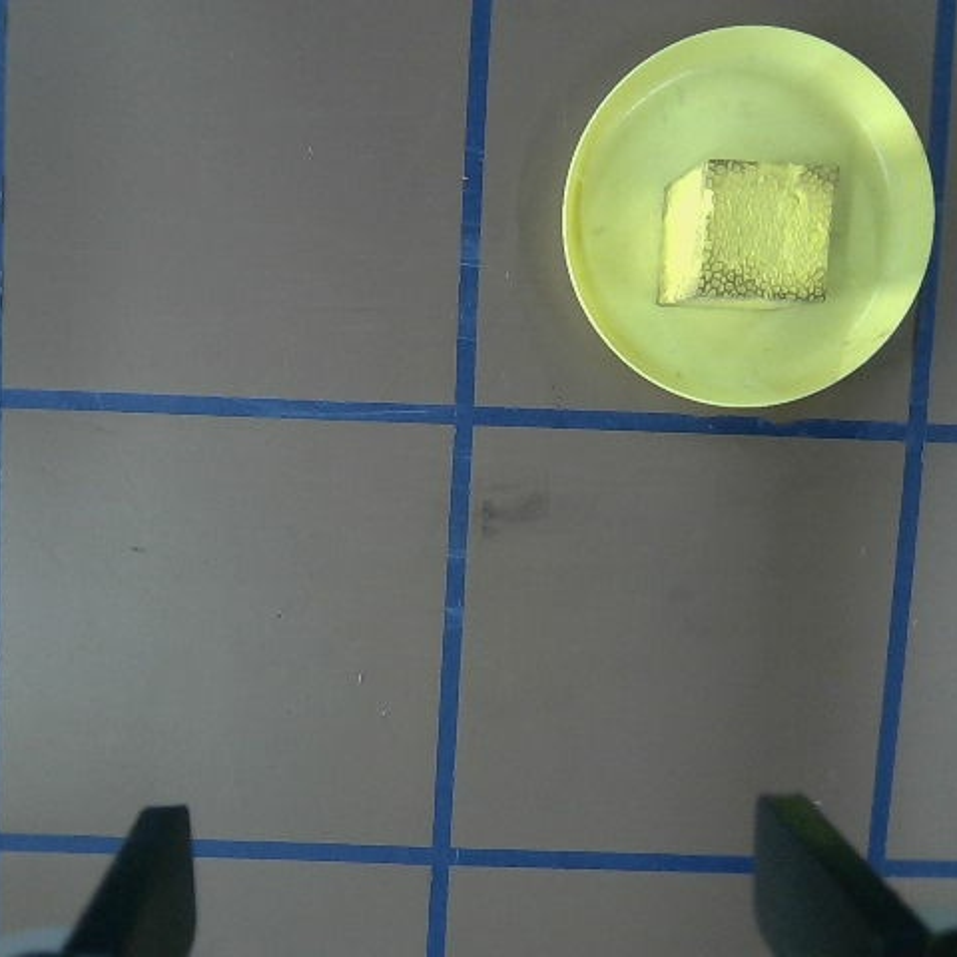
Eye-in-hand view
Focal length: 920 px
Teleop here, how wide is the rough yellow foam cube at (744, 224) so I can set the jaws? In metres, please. about 0.078 m
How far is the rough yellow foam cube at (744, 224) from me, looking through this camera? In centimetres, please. about 40.7 cm
